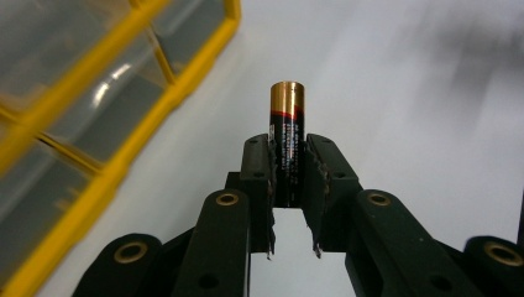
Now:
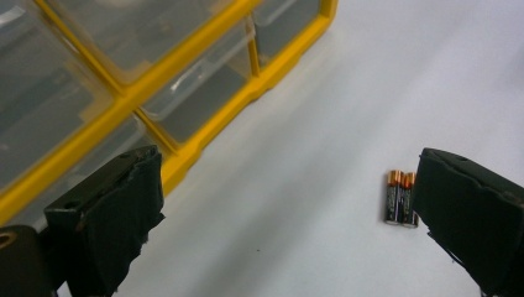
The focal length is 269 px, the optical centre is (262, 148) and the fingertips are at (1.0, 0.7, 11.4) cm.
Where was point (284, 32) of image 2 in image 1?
[192, 38]
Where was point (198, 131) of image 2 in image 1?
[120, 147]
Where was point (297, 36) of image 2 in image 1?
[207, 40]
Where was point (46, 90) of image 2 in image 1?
out of view
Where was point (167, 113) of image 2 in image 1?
[79, 134]
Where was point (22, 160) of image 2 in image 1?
out of view
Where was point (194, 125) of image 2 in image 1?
[115, 141]
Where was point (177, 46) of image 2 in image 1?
[76, 65]
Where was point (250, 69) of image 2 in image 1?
[164, 78]
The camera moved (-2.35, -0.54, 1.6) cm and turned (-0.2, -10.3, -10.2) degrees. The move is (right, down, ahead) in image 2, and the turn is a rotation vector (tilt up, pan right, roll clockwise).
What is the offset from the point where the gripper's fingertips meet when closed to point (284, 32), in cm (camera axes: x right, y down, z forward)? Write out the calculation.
In image 1: (192, 38)
Lens distortion: small
Without the rotation = (192, 38) rotated by (0.2, 10.3, 10.2) degrees = (262, 33)
Disparity in x = 262 - 284 = -22 px
Pixels from centre = 262 - 262 = 0 px
Depth = (focal length * move right - pixels from centre * move ahead) / disparity = (269 * (-2.35) - 0 * 1.6) / (-22) = (-632.15 - 0) / (-22) = -632.15 / (-22) = 28.7 cm
Right of the camera = (x - centre x) * depth / focal length = (284 - 262) * 28.7 / 269 = 2.3 cm
Down from the camera = (y - centre y) * depth / focal length = (32 - 148) * 28.7 / 269 = -12.4 cm
Offset = (right, down, depth) - fingertips = (2.3, -12.4, 28.7) - (1.0, 0.7, 11.4) = (1.3, -13.1, 17.3) cm
Would the fingertips close on that exact spot? no
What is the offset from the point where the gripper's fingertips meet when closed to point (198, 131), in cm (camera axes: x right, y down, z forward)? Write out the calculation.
In image 1: (120, 147)
Lens distortion: small
Without the rotation = (120, 147) rotated by (0.2, 10.3, 10.2) degrees = (179, 127)
Disparity in x = 179 - 198 = -19 px
Pixels from centre = 179 - 262 = -83 px
Depth = (focal length * move right - pixels from centre * move ahead) / disparity = (269 * (-2.35) - (-83) * 1.6) / (-19) = (-632.15 - (-132.8)) / (-19) = -499.35 / (-19) = 26.3 cm
Right of the camera = (x - centre x) * depth / focal length = (198 - 262) * 26.3 / 269 = -6.3 cm
Down from the camera = (y - centre y) * depth / focal length = (131 - 148) * 26.3 / 269 = -1.7 cm
Offset = (right, down, depth) - fingertips = (-6.3, -1.7, 26.3) - (1.0, 0.7, 11.4) = (-7.3, -2.4, 14.9) cm
Would the fingertips close on that exact spot? no
